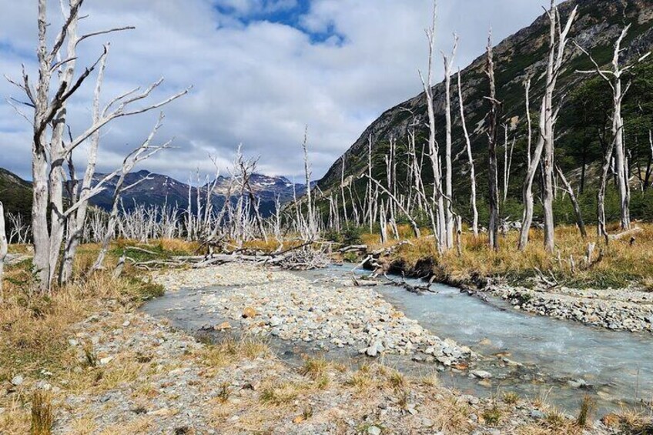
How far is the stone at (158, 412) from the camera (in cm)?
457.8
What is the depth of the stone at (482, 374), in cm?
634.4
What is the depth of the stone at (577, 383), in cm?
596.9
